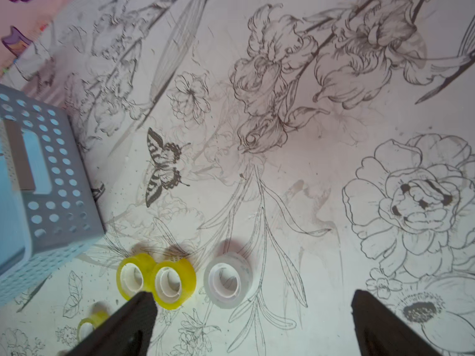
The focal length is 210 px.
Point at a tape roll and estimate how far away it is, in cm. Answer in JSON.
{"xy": [227, 277], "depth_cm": 22.7}
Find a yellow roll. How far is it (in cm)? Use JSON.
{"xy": [135, 269], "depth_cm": 26.5}
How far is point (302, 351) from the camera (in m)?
0.199
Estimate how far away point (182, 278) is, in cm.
22.6
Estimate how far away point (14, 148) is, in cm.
22.3
